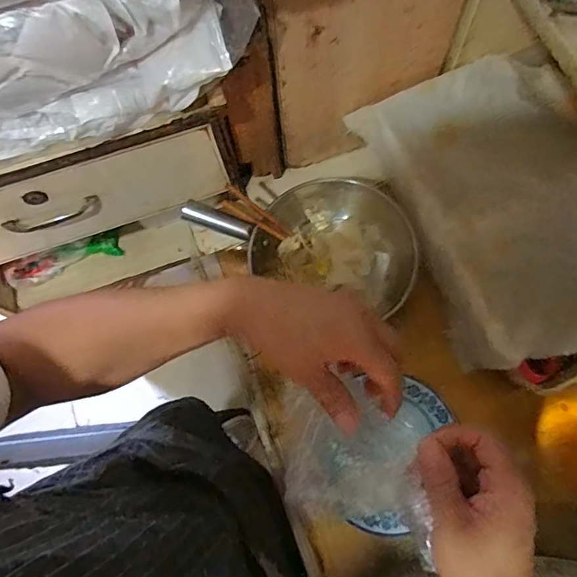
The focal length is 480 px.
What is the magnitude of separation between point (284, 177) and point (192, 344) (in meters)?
0.469

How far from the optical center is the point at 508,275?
0.569 metres

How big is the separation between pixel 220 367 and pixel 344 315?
1158 millimetres

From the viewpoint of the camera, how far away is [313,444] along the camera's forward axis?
14.77 inches

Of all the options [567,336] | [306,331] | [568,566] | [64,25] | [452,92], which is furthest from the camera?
[452,92]

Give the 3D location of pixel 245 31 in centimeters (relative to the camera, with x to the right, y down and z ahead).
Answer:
(-4.1, -25.2, 46.0)

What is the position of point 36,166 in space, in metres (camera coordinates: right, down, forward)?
(-0.278, -0.136, 0.539)

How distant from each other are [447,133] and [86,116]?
1.473 ft

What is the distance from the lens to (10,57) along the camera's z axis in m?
0.441

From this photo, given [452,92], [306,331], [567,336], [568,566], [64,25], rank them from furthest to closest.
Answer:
[452,92]
[567,336]
[568,566]
[64,25]
[306,331]

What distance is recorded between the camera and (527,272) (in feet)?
1.879

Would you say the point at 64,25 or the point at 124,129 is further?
the point at 124,129

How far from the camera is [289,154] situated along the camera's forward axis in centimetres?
73.5

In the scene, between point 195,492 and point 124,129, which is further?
point 124,129

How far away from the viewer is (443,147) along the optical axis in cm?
63.2

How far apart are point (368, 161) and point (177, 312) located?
526 millimetres

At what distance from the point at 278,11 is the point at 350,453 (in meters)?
0.422

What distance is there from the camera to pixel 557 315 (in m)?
0.551

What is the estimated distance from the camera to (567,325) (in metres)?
0.545

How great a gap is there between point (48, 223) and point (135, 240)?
34.0cm

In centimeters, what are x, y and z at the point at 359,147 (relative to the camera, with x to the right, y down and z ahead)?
(11.9, -23.4, 78.3)

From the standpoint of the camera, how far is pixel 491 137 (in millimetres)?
634

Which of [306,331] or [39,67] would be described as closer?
[306,331]
